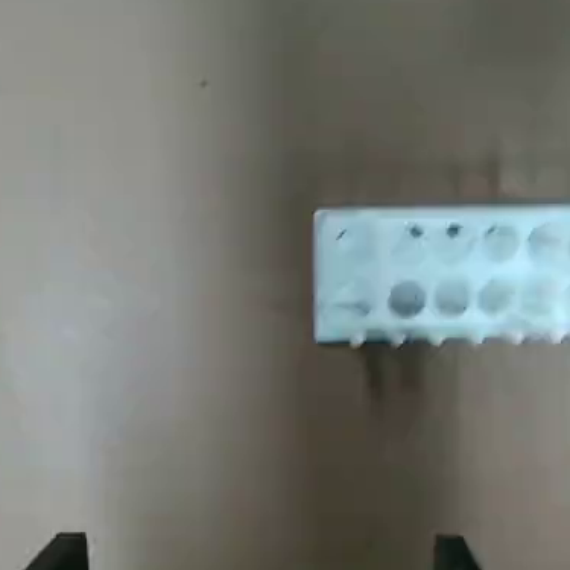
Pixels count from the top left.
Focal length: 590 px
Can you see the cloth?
no
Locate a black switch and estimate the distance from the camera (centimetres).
I'd need a view that shows the black switch, and this one doesn't.
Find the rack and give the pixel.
(x=500, y=277)
